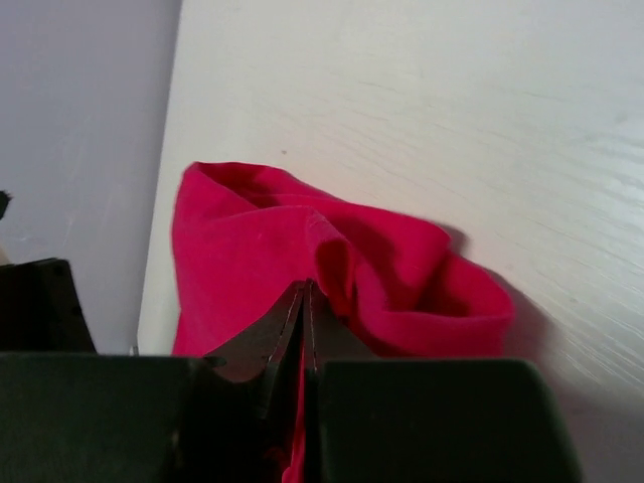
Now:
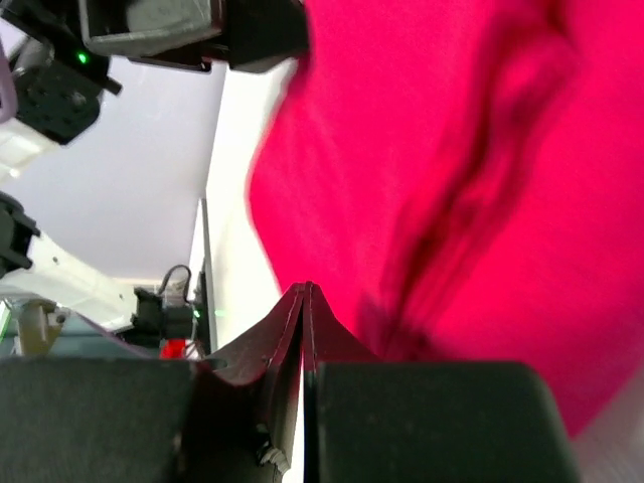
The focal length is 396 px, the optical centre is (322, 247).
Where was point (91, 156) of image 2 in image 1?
hidden
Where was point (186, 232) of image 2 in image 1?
hidden
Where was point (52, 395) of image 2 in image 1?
on the gripper
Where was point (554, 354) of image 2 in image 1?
out of view
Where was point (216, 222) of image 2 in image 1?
hidden
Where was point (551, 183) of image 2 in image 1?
hidden
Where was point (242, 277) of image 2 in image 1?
hidden
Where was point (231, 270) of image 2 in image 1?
hidden
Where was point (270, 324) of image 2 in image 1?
on the gripper
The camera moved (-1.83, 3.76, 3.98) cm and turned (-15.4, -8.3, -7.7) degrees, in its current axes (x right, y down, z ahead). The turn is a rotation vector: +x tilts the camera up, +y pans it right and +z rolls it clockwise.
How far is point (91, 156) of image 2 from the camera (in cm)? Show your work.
In image 1: hidden, so can't triangulate
Depth ≈ 77.6 cm
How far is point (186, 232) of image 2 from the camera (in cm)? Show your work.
In image 1: hidden, so can't triangulate
Depth ≈ 95.7 cm
